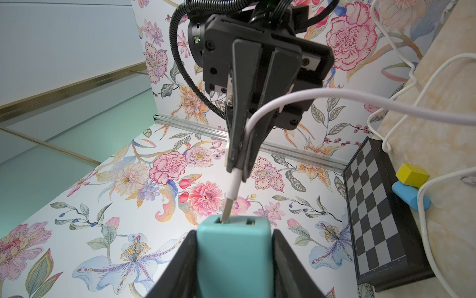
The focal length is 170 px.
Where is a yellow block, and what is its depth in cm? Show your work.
Position in the image: (412, 175)
Edges: (406, 184), (418, 166)
Apparent span = sqrt((418 - 406)^2 + (184 - 166)^2) = 22 px
True span ≈ 4.0 cm
Depth = focal length * true span / apparent span = 170 * 4.0 / 22 = 30.9 cm
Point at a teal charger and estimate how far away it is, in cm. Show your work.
Position in the image: (235, 244)
Edges: (197, 256), (272, 256)
Apparent span = 272 - 197 = 75 px
True span ≈ 3.7 cm
Depth = focal length * true span / apparent span = 170 * 3.7 / 75 = 8.4 cm
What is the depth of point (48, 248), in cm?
44.4
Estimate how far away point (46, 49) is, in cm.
127.8
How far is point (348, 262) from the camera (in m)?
0.449
